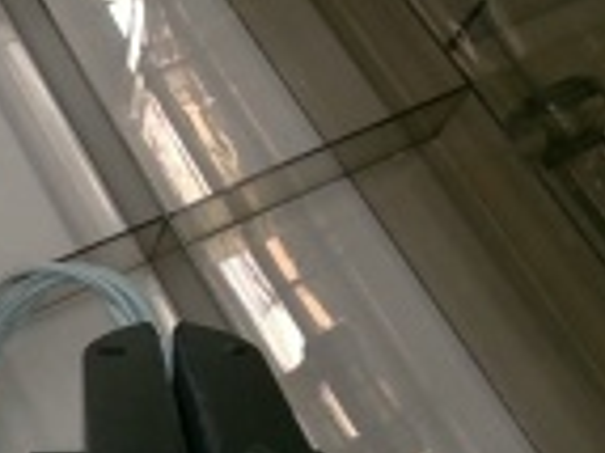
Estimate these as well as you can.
<question>Could you estimate how far the spot at (10, 205) is from the camera, in inches? Tell me briefly.</question>
<answer>Depth: 6.6 in.</answer>
<question>Quick one: depth of the spot at (598, 383), in inches? Answer in a sentence.</question>
<answer>It's 7.1 in away.</answer>
<question>Is the spot at (501, 315) farther from the camera than the spot at (594, 150), or is it the other way around? Answer in a sentence.</question>
<answer>The spot at (501, 315) is the farther one.</answer>
<question>Report the depth value at the spot at (518, 315). (in inches) Answer in a sentence.</question>
<answer>Its depth is about 7.4 in.</answer>
<question>Estimate depth: the spot at (573, 294). (in inches) Tell me briefly.</question>
<answer>Approximately 7.2 in.</answer>
